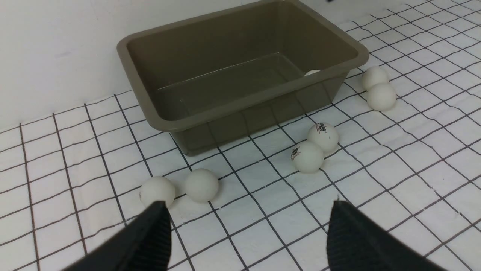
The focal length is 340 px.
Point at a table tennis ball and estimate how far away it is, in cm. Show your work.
Location: (308, 153)
Opposite edges: (293, 149), (321, 165)
Size in the image = sqrt((321 - 293)^2 + (165 - 149)^2) = 32 px
Real size: about 3.8 cm
Depth = focal length * real size / size in the image = 340 * 3.8 / 32 = 40.4 cm
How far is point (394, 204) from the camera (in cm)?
39.2
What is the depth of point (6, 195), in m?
0.42
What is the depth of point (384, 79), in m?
0.50
